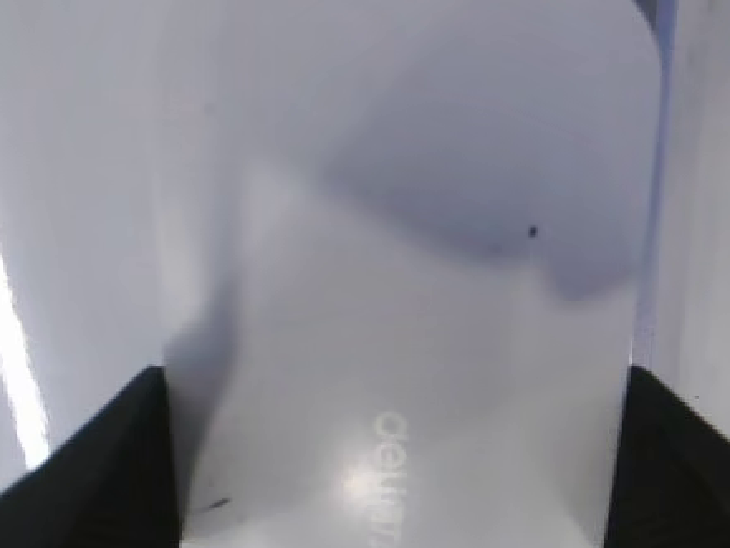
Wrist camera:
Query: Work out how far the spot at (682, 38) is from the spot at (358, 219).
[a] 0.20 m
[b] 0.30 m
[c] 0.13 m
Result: c
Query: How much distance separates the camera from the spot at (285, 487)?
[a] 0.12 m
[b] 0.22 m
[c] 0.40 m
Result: a
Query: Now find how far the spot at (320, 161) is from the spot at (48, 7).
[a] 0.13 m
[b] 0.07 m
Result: a
